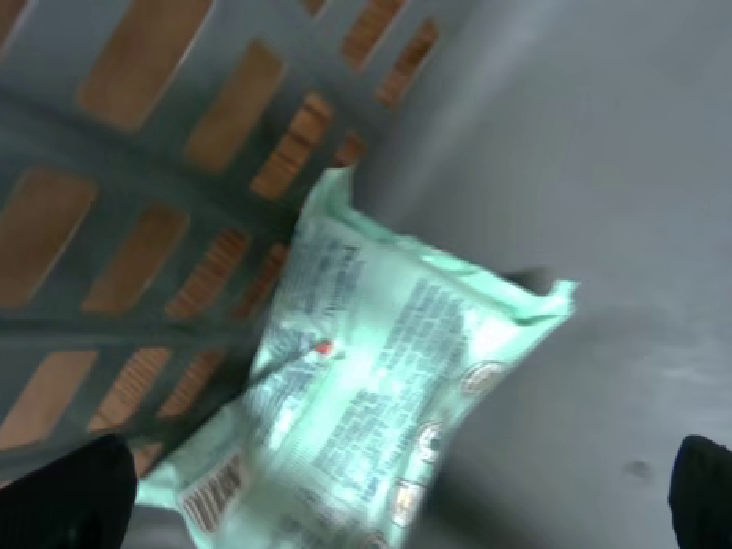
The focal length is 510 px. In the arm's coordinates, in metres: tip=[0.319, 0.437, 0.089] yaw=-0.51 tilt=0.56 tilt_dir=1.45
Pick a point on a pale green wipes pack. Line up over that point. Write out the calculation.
Pale green wipes pack: at (400, 331)
Going straight down, the gripper lands at: (419, 430)
Error right in the image ≈ -0.004 m
Error up in the image ≈ 0.024 m
Image right, in the arm's axes = (cos(yaw), sin(yaw)) = (cos(-0.51), sin(-0.51)) = (0.873, -0.488)
Image up, in the arm's axes = (-sin(yaw), cos(yaw)) = (0.488, 0.873)
Move = error right · image right + error up · image up = -0.004 · (0.873, -0.488) + 0.024 · (0.488, 0.873) = (0.008, 0.023) m
Goal = tip + move = (0.319, 0.437) + (0.008, 0.023) = (0.327, 0.460) m
Length of the move = √(0.008² + 0.023²) = 0.024 m
Lined up already (within 0.02 m)? 0.024 ≥ 0.02, so no
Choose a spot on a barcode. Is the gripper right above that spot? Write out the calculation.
Barcode: at (208, 497)
Going straight down, the gripper lands at: (419, 430)
Error right in the image ≈ -0.064 m
Error up in the image ≈ -0.027 m
Image right, in the arm's axes = (cos(yaw), sin(yaw)) = (cos(-0.51), sin(-0.51)) = (0.873, -0.488)
Image up, in the arm's axes = (-sin(yaw), cos(yaw)) = (0.488, 0.873)
Move = error right · image right + error up · image up = -0.064 · (0.873, -0.488) + (-0.027) · (0.488, 0.873) = (-0.069, 0.008) m
Goal = tip + move = (0.319, 0.437) + (-0.069, 0.008) = (0.250, 0.445) m
Length of the move = √((-0.069)² + 0.008²) = 0.069 m
Lined up (within 0.02 m)? 0.069 ≥ 0.02, so no
